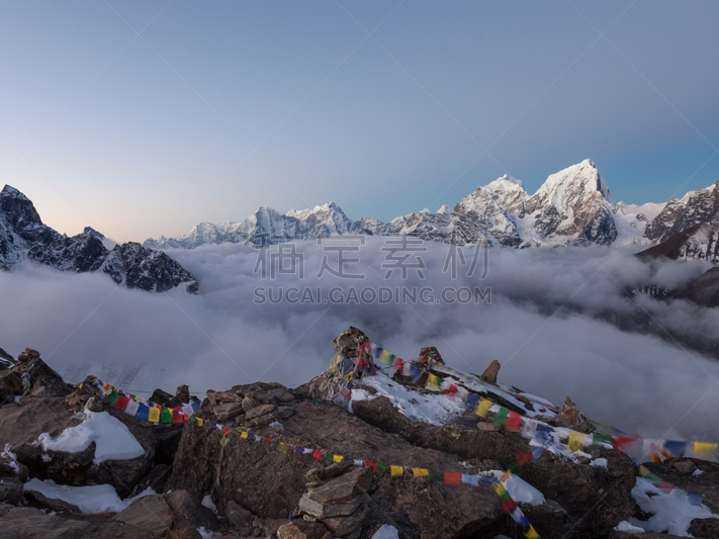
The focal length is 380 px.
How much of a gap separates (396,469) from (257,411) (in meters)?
6.03

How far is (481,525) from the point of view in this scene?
9.90 m

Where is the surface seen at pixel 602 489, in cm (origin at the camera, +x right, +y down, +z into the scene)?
(773, 708, 1174)

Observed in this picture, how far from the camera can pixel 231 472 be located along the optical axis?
13.0 meters

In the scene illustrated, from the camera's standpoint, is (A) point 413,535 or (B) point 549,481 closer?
(A) point 413,535

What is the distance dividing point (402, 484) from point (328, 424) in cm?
418

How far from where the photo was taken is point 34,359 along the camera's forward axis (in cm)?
2009

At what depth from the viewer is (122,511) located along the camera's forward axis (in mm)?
10609

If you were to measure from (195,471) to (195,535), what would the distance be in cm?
441

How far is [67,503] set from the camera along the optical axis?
37.8 feet

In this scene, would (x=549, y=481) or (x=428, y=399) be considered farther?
(x=428, y=399)

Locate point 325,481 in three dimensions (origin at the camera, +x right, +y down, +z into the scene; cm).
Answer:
(-73, 470, 830)

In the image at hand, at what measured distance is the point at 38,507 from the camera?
11.3 meters

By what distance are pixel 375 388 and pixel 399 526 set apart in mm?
8054

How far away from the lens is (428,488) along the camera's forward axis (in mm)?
10515

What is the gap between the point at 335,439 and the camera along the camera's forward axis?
42.9 ft

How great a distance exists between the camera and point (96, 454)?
518 inches

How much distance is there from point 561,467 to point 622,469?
204cm

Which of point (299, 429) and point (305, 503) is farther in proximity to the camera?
point (299, 429)

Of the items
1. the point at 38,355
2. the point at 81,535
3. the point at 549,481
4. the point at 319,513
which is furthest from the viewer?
the point at 38,355

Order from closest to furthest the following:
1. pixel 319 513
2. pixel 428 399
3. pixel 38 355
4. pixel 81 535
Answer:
1. pixel 319 513
2. pixel 81 535
3. pixel 428 399
4. pixel 38 355

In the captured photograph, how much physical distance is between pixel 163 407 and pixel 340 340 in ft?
26.5

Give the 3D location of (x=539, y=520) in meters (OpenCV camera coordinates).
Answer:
(5.17, 7.24, 10.63)
